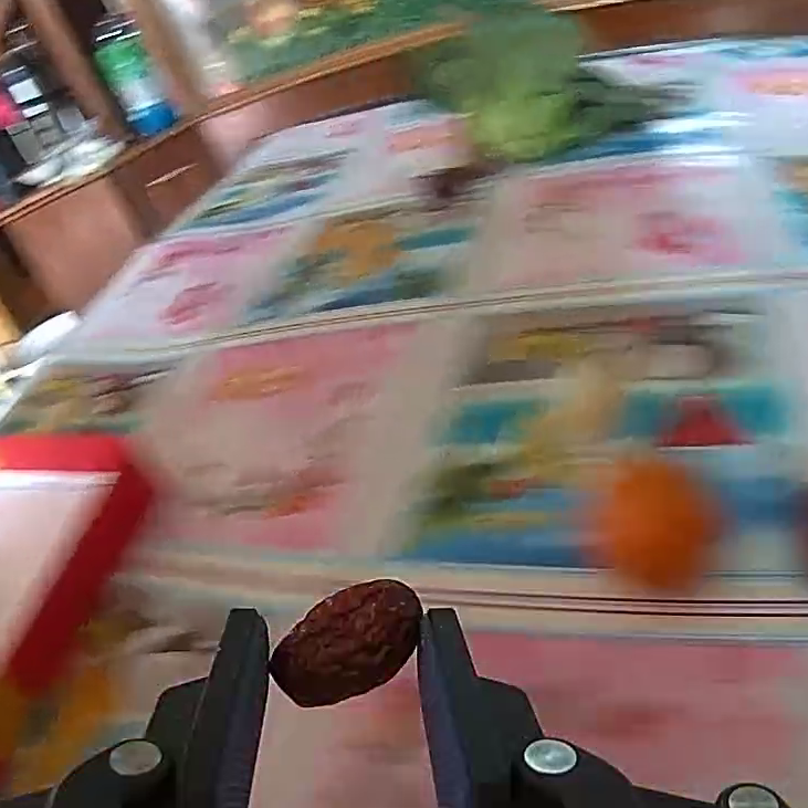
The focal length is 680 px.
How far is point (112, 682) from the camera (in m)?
0.215
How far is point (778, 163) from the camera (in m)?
0.295
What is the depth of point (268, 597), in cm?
21.8
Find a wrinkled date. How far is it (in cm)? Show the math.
Pixel: (347, 658)
Endpoints: (326, 598), (372, 691)
Apparent size = sqrt((372 - 326)^2 + (691 - 598)^2) = 104 px
Physical size: about 1.9 cm
Distance from the camera = focal length * physical size / apparent size = 680 * 1.9 / 104 = 12.4 cm
